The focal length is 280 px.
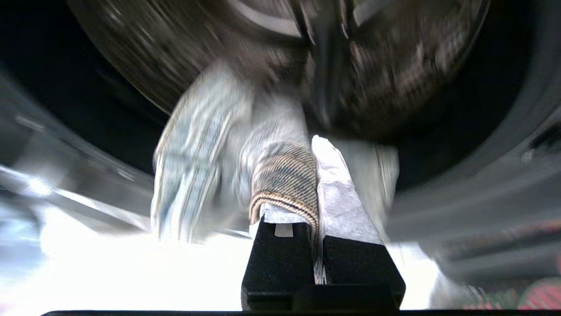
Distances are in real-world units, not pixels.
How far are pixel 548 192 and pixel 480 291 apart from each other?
0.411 metres

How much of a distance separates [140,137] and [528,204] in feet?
1.550

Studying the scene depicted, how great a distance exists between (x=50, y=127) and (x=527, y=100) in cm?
44.7

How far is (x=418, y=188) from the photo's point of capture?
1.110ft

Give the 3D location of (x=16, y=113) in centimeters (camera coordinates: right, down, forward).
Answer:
(-26.8, -4.5, 28.8)

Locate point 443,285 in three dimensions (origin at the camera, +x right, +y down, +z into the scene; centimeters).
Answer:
(38.4, 30.0, 67.2)

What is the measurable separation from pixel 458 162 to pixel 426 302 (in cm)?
53.4

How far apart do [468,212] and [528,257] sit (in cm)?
20.6

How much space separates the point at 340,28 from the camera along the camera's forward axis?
699mm

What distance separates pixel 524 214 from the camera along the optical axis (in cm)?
28.9

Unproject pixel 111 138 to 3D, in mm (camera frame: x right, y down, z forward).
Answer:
(-221, -25, 371)

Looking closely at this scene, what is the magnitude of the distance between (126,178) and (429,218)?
42.1 cm

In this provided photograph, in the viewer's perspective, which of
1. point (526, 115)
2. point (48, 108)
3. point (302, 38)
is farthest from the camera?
point (302, 38)

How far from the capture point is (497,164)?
0.889 feet

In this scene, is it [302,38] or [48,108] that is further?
[302,38]

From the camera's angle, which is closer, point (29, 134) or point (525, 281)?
point (29, 134)

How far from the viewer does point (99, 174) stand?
399 mm

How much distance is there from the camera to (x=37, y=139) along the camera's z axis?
319mm

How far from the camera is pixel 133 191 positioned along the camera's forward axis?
0.443 metres

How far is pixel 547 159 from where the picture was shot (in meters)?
0.244

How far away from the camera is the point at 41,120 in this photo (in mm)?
302

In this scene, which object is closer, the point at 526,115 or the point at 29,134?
the point at 526,115

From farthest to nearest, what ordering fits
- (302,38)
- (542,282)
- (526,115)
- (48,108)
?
(302,38) > (542,282) > (48,108) > (526,115)
